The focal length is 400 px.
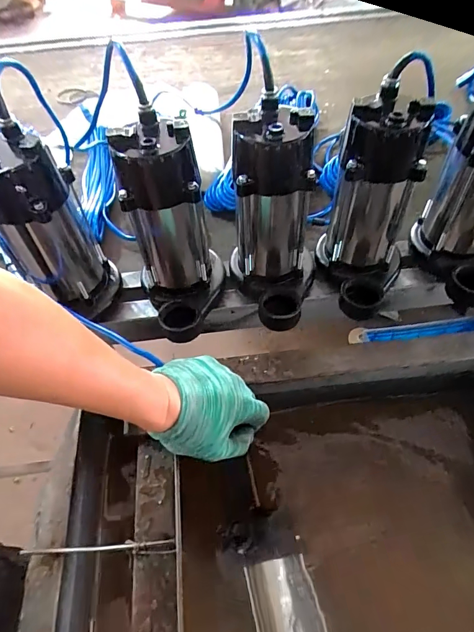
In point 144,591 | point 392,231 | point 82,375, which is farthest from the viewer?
point 392,231

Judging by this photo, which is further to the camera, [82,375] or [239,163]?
[239,163]

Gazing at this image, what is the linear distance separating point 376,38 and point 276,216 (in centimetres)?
85.9

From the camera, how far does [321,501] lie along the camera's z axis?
0.538 m

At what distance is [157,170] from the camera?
0.410 m

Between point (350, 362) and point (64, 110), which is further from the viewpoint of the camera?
point (64, 110)

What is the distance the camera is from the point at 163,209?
440mm

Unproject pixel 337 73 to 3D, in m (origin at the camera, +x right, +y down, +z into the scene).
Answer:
(0.264, -0.633, 1.038)

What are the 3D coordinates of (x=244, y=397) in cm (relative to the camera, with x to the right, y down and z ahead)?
(0.8, 8.6, 41.7)

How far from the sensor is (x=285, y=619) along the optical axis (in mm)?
433

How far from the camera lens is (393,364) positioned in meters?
0.516

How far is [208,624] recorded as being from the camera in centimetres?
49.2

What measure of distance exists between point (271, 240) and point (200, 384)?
8.75 inches

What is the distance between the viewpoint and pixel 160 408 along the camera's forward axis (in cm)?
36.9

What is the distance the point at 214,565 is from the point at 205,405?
25.5 centimetres

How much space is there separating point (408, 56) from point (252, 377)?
39.7cm

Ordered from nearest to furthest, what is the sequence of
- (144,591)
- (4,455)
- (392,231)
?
(144,591) → (392,231) → (4,455)

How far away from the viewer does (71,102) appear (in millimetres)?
1000

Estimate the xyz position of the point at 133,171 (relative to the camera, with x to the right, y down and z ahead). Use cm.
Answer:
(-10.8, -15.0, 41.3)

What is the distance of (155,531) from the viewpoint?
404mm

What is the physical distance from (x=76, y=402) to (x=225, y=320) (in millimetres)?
308

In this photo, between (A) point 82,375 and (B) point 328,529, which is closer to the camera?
(A) point 82,375

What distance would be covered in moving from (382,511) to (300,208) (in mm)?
409
